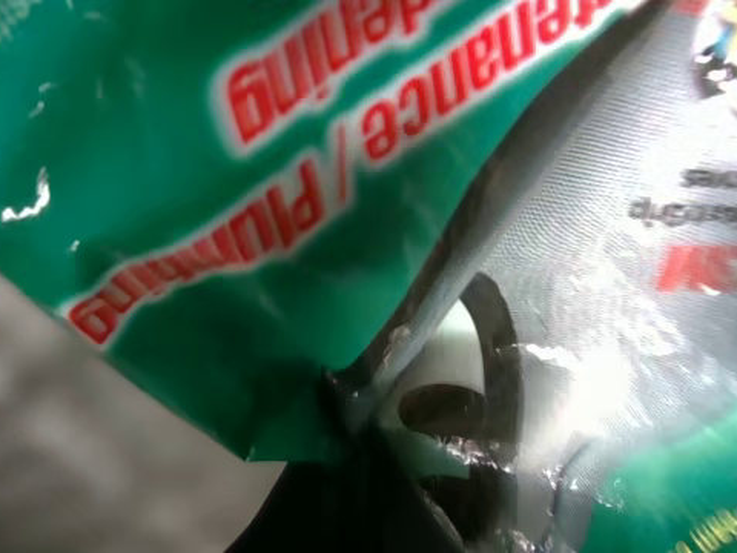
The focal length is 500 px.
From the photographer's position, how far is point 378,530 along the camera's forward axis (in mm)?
60

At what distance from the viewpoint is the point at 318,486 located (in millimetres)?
69

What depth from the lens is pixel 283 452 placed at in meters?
0.083

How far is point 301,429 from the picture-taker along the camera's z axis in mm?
83

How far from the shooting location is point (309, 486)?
0.226 ft

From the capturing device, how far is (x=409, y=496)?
0.217ft
